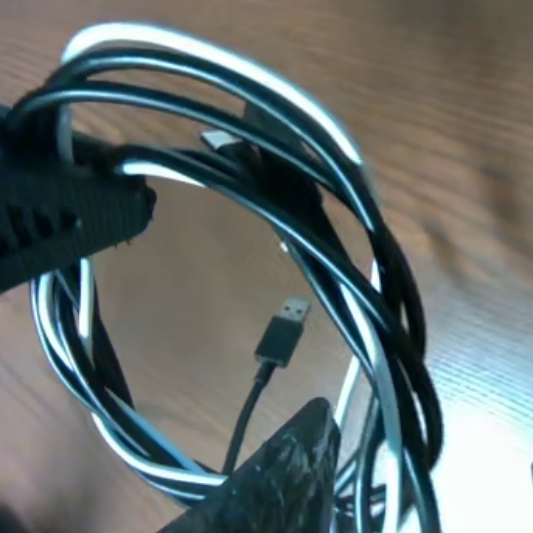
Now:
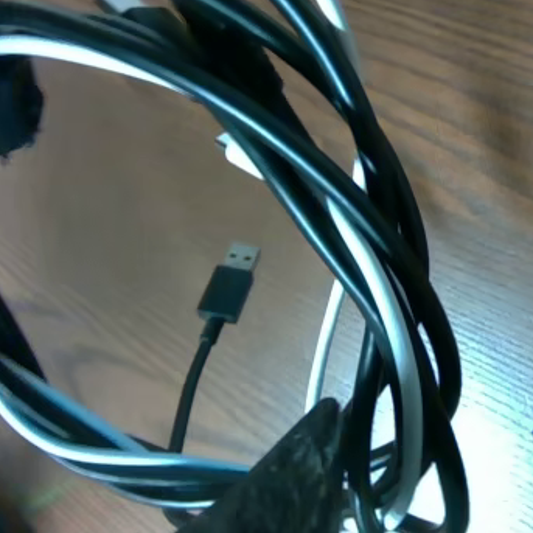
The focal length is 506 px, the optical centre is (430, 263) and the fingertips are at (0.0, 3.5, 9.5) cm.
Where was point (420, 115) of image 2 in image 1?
[441, 191]
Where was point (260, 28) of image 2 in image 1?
[307, 166]
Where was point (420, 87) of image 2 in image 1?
[440, 166]
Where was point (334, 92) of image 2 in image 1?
[359, 214]
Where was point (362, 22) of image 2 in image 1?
[387, 110]
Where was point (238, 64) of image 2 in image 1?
[293, 187]
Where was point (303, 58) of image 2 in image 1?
[336, 186]
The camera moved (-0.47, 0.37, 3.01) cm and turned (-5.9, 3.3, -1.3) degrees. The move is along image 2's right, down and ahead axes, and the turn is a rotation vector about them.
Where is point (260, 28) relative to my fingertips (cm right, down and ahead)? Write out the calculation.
Match in image 1: (307, 166)
Lens distortion: small
Corrected for the turn = (307, 166) rotated by (5.9, -3.3, 1.3) degrees = (275, 105)
Shift in y = 105 − 28 = 77 px
Pixels from centre = 105 − 263 = -158 px
Depth = (focal length × move down − pixels from centre × move ahead) ÷ shift = (506 × 0.37 − (-158) × 3.01) ÷ 77 = (187.22 − (-475.58)) ÷ 77 = 662.8 ÷ 77 = 8.6 cm
Right of the camera = (x − centre x) × depth ÷ focal length = (260 − 430) × 8.6 ÷ 506 = -2.9 cm
Down from the camera = (y − centre y) × depth ÷ focal length = (28 − 263) × 8.6 ÷ 506 = -4.0 cm
From the fingertips = (right, down, depth) − fingertips = (-2.9, -4.0, 8.6) − (0.0, 3.5, 9.5) = (-2.9, -7.5, -0.9) cm
Is that point where the fingertips would close? no
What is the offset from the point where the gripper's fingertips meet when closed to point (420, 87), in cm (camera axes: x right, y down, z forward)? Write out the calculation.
Match in image 1: (440, 166)
Lens distortion: small
Corrected for the turn = (440, 166) rotated by (5.9, -3.3, 1.3) degrees = (414, 111)
Shift in y = 111 − 87 = 24 px
Pixels from centre = 111 − 263 = -152 px
Depth = (focal length × move down − pixels from centre × move ahead) ÷ shift = (506 × 0.37 − (-152) × 3.01) ÷ 24 = (187.22 − (-457.52)) ÷ 24 = 644.74 ÷ 24 = 26.9 cm
Right of the camera = (x − centre x) × depth ÷ focal length = (420 − 430) × 26.9 ÷ 506 = -0.5 cm
Down from the camera = (y − centre y) × depth ÷ focal length = (87 − 263) × 26.9 ÷ 506 = -9.4 cm
From the fingertips = (right, down, depth) − fingertips = (-0.5, -9.4, 26.9) − (0.0, 3.5, 9.5) = (-0.5, -12.9, 17.4) cm
Is that point where the fingertips would close? no
